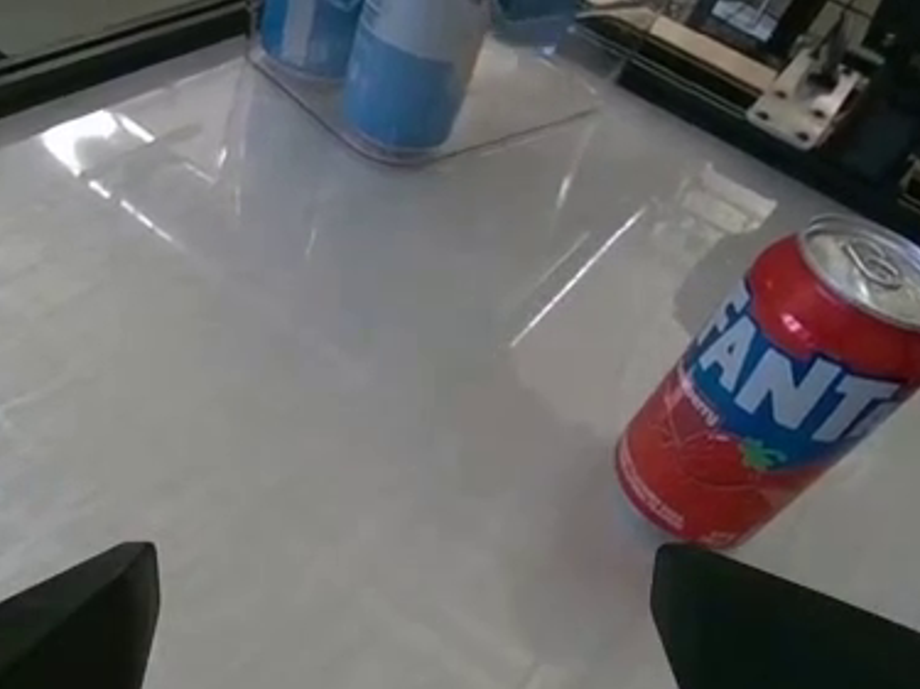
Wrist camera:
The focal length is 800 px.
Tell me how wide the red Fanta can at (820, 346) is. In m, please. I'd estimate 0.061 metres.
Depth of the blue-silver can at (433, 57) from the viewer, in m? It's roughly 0.402 metres from the lens.
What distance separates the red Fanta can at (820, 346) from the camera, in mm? Somewhere near 239 millimetres.
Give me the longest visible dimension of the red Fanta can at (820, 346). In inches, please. I make the red Fanta can at (820, 346) about 5.0 inches.
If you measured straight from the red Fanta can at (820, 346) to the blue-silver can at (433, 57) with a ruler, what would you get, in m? They're about 0.254 metres apart.
